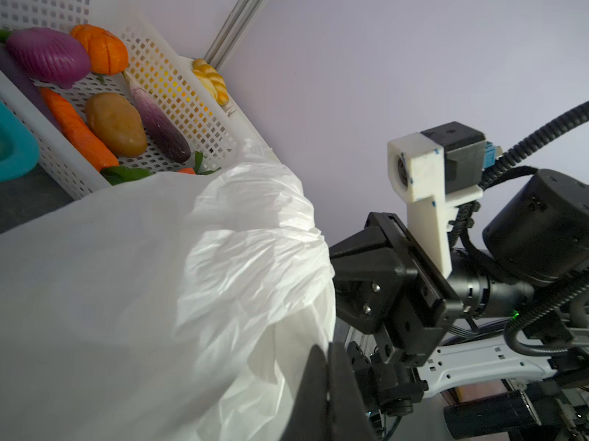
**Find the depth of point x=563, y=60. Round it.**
About 17 in from the camera.

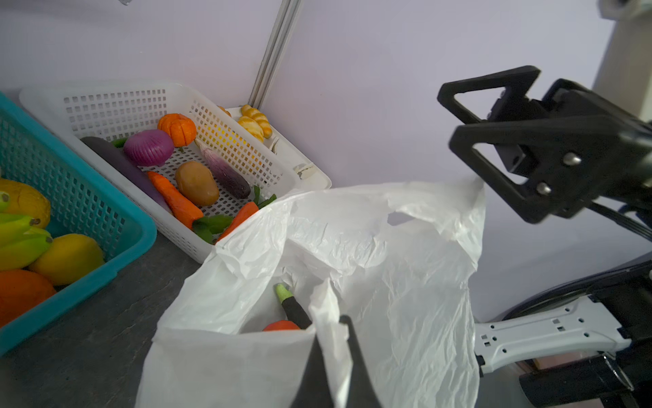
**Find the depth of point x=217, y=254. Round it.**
About 7 in from the camera.

